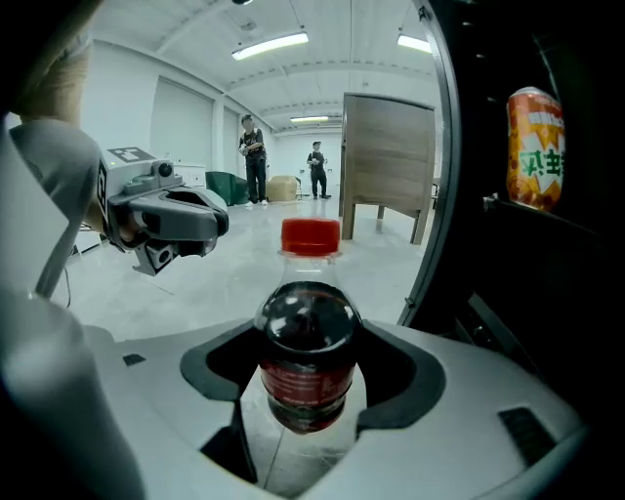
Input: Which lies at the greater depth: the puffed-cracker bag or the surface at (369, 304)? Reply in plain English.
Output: I can't answer that: there isn't a puffed-cracker bag in the photo.
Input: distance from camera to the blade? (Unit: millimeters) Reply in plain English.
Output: No blade in view, so I can't say.
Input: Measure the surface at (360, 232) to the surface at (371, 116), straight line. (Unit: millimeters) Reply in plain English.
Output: The direct distance between the surface at (360, 232) and the surface at (371, 116) works out to 651 mm.
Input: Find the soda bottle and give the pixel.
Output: (308, 343)
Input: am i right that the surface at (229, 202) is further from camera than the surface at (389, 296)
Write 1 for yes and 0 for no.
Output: 1
